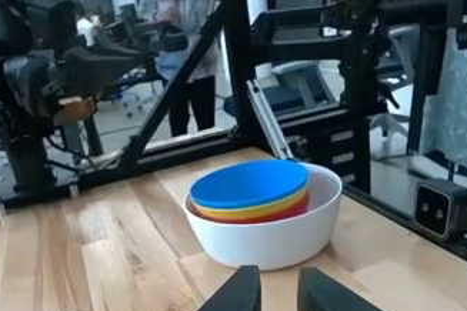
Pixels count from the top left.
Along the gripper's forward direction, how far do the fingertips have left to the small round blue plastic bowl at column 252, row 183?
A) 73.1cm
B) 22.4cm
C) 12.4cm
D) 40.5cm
D

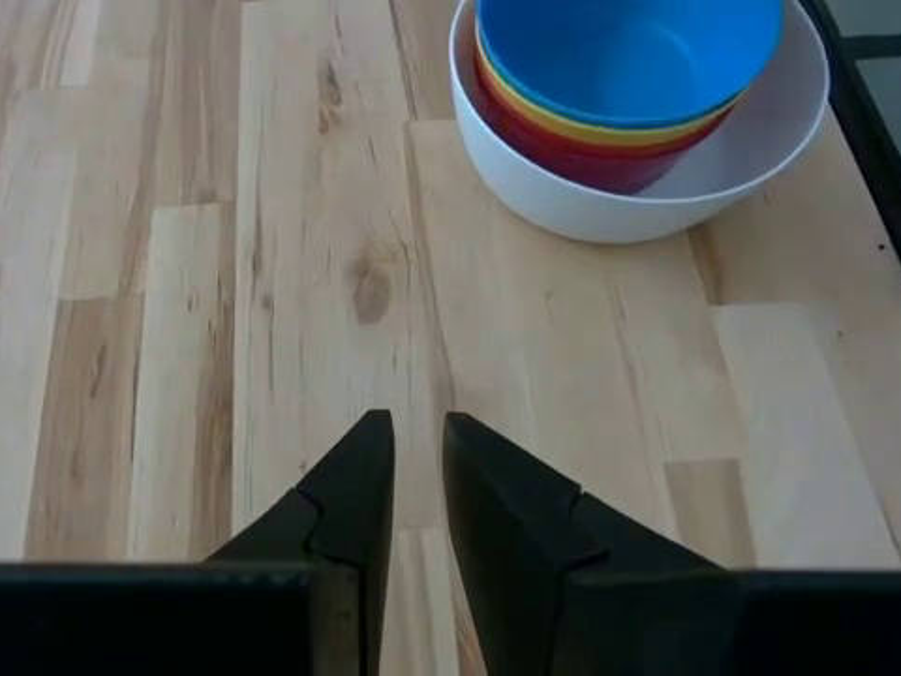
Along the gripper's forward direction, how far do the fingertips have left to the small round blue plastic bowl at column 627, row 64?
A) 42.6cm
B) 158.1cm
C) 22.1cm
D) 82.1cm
C

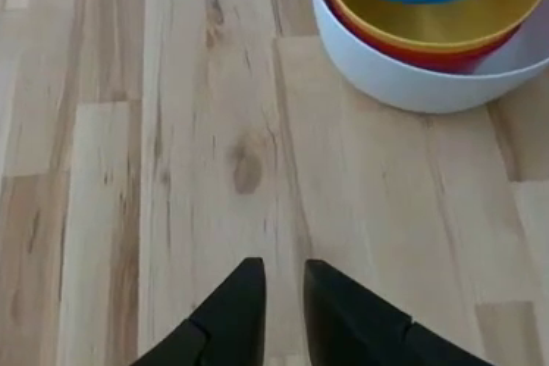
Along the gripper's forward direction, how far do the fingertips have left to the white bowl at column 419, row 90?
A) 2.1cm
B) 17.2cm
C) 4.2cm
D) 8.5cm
B

